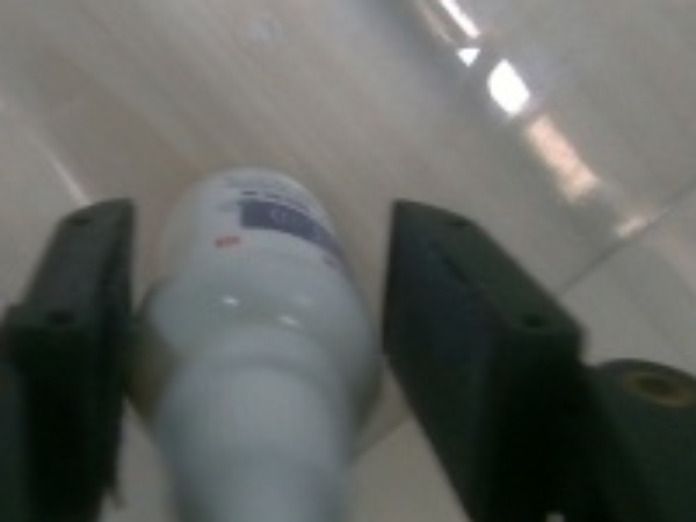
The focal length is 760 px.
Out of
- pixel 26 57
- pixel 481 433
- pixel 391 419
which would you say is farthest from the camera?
pixel 391 419

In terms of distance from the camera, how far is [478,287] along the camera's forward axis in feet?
0.276

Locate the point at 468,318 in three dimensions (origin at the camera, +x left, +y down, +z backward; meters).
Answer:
(-0.012, 0.006, -0.082)

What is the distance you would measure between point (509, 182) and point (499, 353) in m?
0.074

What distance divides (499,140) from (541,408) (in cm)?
7.5

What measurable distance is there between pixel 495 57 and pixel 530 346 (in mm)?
76

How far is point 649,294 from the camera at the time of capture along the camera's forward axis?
0.156 m

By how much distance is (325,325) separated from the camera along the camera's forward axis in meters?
0.077

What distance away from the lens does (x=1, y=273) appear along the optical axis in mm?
136

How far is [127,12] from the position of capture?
126mm

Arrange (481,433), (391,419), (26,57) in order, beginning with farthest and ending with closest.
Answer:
(391,419) > (26,57) > (481,433)

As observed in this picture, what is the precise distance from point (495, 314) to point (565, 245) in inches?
3.02

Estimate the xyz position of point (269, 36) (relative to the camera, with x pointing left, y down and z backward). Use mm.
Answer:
(14, -40, -131)

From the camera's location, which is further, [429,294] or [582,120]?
[582,120]

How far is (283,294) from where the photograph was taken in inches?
3.10

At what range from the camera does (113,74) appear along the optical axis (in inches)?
5.07

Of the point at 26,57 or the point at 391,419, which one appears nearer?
the point at 26,57

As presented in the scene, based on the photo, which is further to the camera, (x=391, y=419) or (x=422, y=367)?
(x=391, y=419)

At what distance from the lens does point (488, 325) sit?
7.8cm

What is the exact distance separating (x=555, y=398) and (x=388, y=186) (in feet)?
0.233

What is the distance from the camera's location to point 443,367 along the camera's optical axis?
87 mm

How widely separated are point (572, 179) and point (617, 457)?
0.288 feet

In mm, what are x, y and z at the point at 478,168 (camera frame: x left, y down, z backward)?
(-23, -17, -144)
